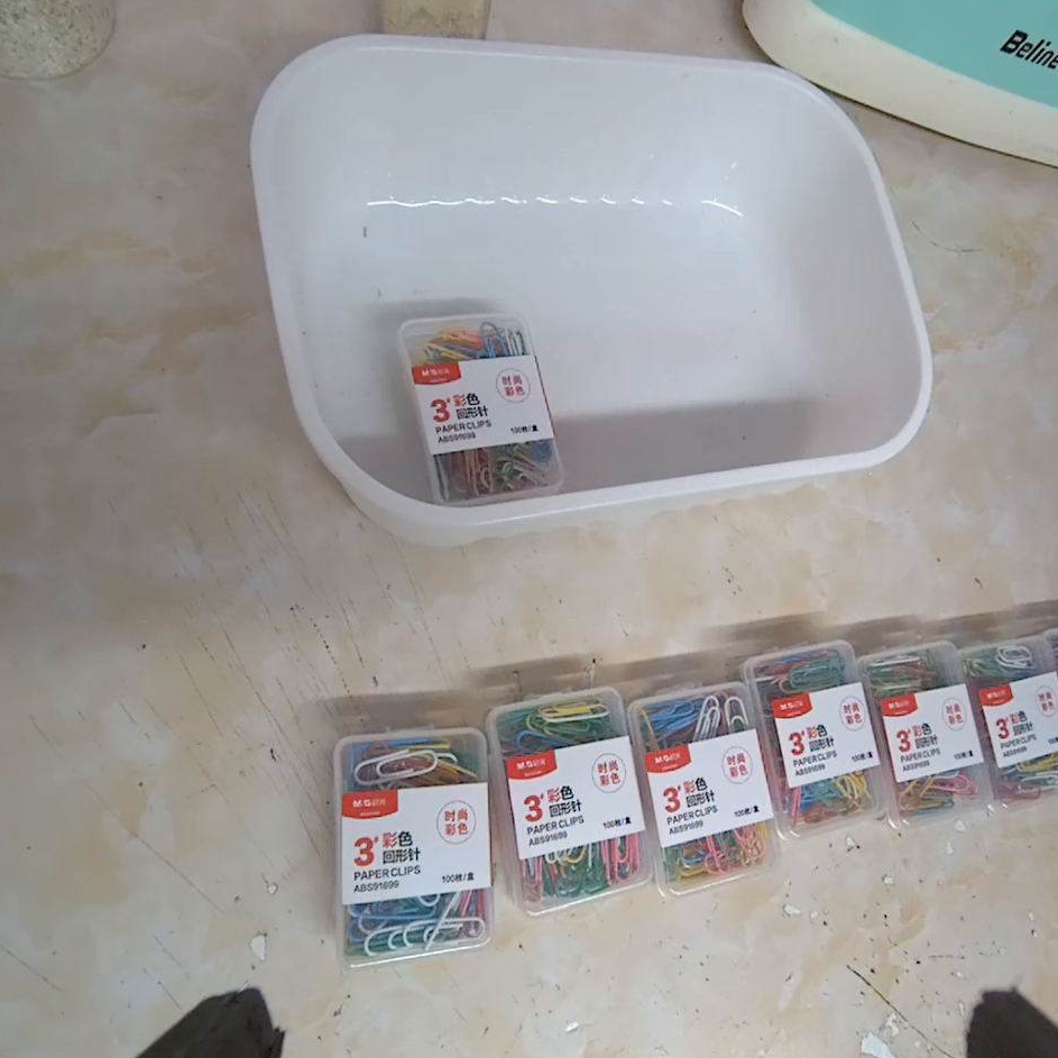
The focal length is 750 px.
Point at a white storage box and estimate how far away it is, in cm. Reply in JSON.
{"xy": [891, 321], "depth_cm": 31.2}
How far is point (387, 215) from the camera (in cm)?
30.6
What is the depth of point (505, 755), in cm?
26.2
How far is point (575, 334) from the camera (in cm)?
32.4
